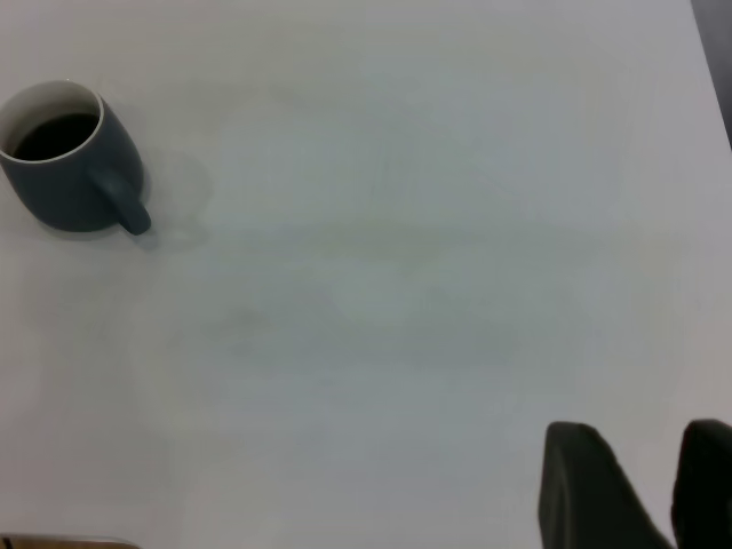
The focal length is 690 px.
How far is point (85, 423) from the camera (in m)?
0.48
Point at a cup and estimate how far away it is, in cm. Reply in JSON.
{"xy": [70, 159], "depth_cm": 48.4}
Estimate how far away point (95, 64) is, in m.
0.65
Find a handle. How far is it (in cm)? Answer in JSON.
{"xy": [133, 214], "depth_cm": 52.9}
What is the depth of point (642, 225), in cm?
56.3
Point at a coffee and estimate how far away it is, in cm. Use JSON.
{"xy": [62, 134], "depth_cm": 53.2}
